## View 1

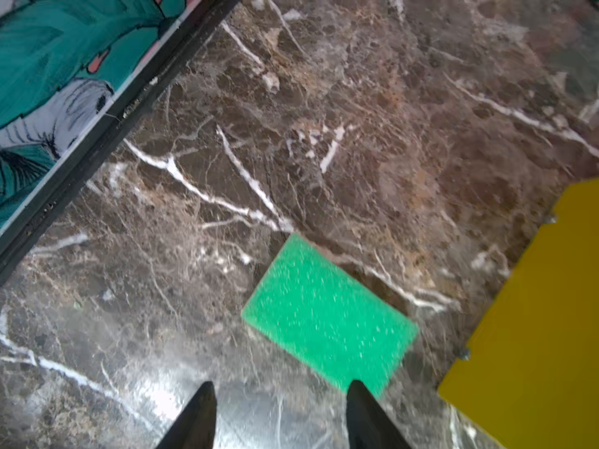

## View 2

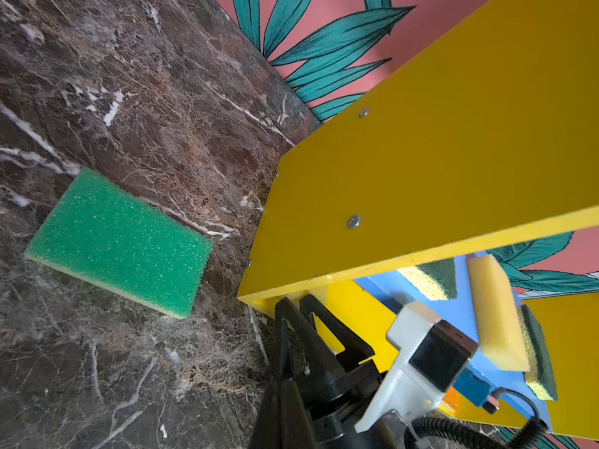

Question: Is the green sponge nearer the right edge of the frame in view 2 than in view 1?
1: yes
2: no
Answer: 2

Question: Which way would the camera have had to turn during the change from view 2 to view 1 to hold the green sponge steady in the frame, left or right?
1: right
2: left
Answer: 1

